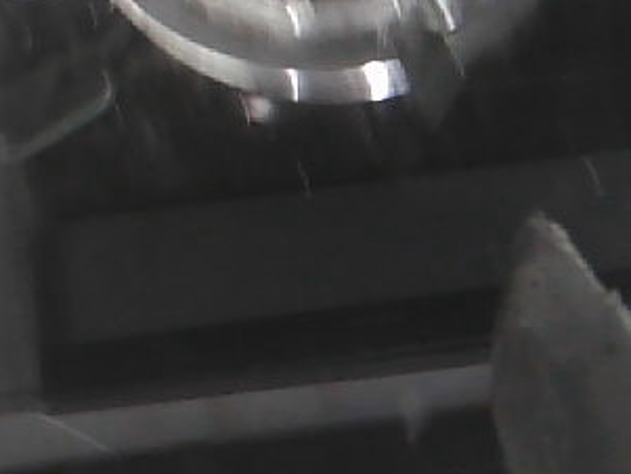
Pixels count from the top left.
[request] Along the viewing direction, how far away is the point at (420, 152)?
[reply] 34.6 cm
[request] Camera distance of the point at (531, 191)?
[reply] 34.4 cm
[request] Looking at this photo, what's the depth of the point at (126, 416)?
[reply] 31.8 cm
[request] What's the length of the vector from the point at (420, 152) to the point at (126, 416)?
[reply] 12.6 cm
[request] Please report the distance between the lens and the point at (208, 95).
[reply] 34.8 cm
[request] Estimate the distance between the camera and the point at (147, 183).
[reply] 33.8 cm
[request] What's the depth to the point at (202, 198)?
[reply] 33.8 cm
